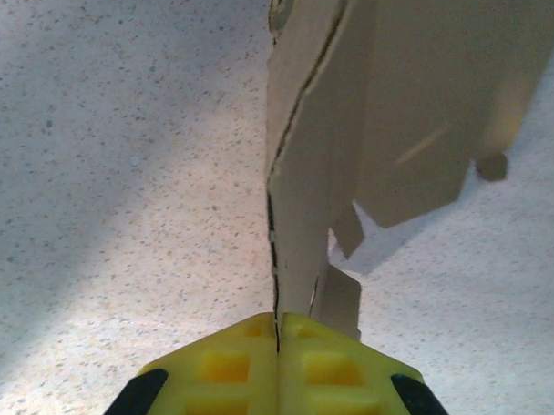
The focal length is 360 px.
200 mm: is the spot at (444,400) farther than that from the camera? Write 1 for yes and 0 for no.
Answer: 1
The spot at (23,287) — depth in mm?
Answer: 266 mm from the camera.
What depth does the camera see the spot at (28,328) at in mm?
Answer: About 271 mm.
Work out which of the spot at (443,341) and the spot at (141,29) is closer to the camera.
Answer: It looks like the spot at (141,29) is nearer.
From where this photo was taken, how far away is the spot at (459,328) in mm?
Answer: Estimated at 380 mm.
